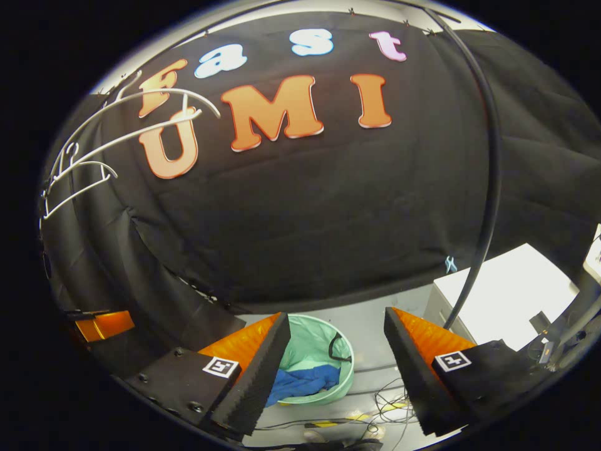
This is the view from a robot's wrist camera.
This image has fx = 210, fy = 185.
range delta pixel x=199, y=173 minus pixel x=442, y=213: -16.6 cm
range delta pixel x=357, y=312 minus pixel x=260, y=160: 39.7 cm
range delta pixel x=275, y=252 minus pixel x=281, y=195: 13.8 cm
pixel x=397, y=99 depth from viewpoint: 63.8 cm
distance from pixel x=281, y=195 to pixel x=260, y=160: 19.0 cm
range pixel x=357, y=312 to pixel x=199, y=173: 125.4 cm
